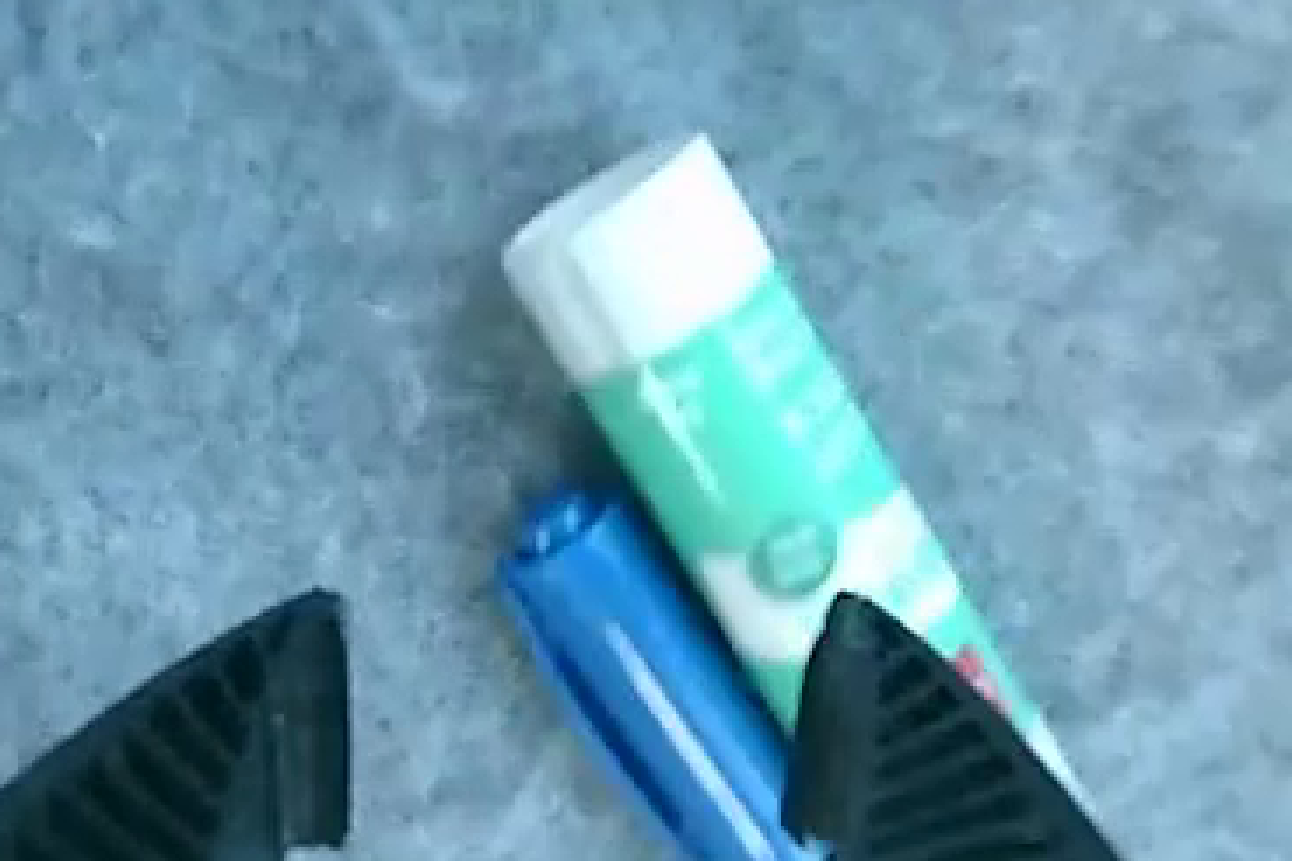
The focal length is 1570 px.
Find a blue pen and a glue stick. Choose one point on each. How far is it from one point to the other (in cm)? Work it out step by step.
Blue pen: pixel (660, 708), depth ≈ 13.7 cm
Glue stick: pixel (772, 435), depth ≈ 13.0 cm
Difference across the image ≈ 2.6 cm
Depth difference = 13.7 − 13.0 = 0.7 cm
Total distance = √(difference across the image² + depth difference²) = √(2.6² + 0.7²) = 2.7 cm
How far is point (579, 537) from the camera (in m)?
0.136
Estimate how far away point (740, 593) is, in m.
0.136
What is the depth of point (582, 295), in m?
0.129
